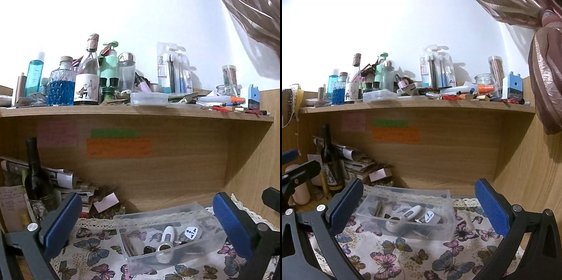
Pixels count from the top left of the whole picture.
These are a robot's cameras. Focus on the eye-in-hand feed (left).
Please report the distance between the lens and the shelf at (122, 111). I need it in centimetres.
Roughly 26.5 centimetres.
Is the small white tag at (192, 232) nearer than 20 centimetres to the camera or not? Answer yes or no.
No.
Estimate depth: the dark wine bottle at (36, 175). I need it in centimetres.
Roughly 28.9 centimetres.
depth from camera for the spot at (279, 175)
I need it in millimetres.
Roughly 302 millimetres.
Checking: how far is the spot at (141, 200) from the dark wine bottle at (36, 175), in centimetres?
Roughly 35.6 centimetres.
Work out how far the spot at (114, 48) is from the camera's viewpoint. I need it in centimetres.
Roughly 46.3 centimetres.
